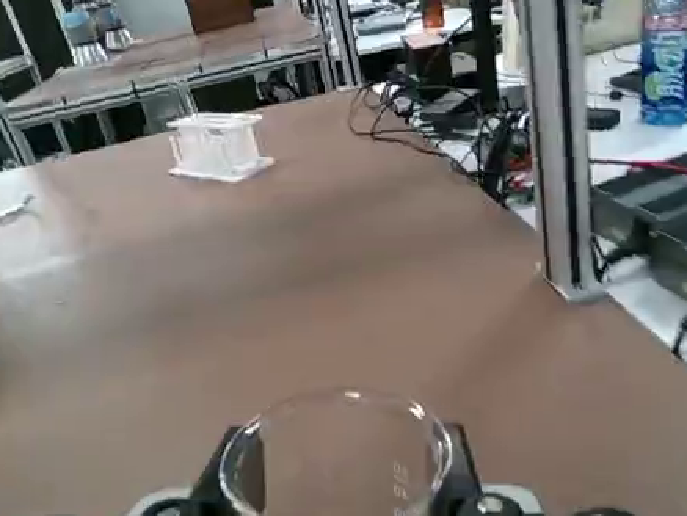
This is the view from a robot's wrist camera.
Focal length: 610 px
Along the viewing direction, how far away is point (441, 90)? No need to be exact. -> 125 cm
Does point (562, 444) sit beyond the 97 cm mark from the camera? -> no
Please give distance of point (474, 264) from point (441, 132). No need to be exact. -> 52 cm
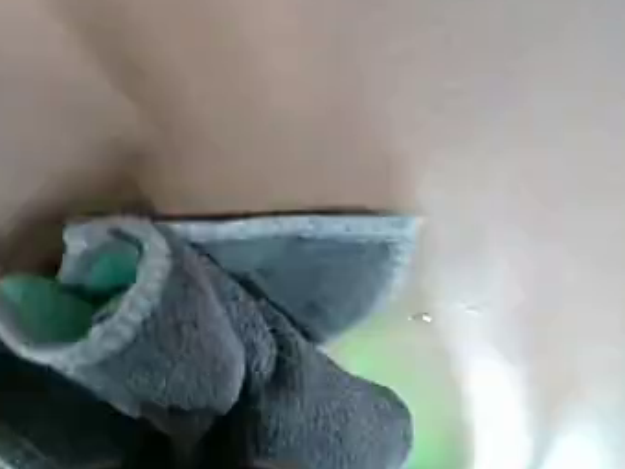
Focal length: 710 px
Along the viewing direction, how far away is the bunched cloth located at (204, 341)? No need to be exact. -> 12 cm
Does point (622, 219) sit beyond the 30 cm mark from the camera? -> no
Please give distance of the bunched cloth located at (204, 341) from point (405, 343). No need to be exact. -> 12 cm
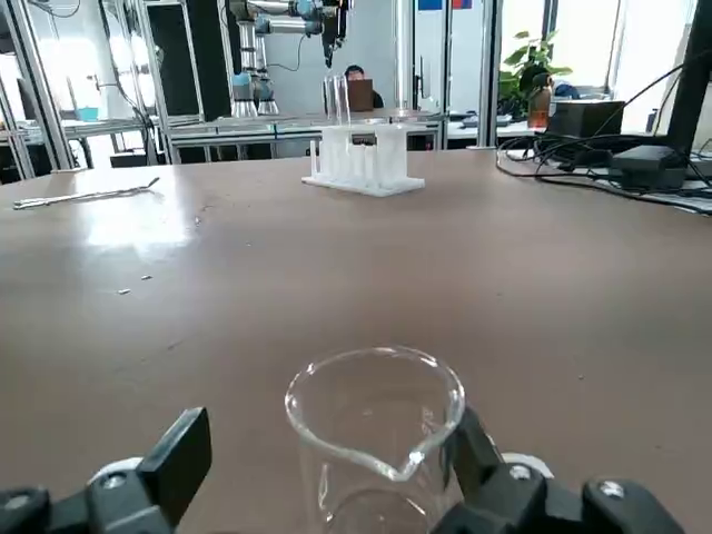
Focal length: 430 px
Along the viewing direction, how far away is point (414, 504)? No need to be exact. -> 15 cm
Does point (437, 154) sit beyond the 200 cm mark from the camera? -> no
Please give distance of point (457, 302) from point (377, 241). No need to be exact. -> 15 cm
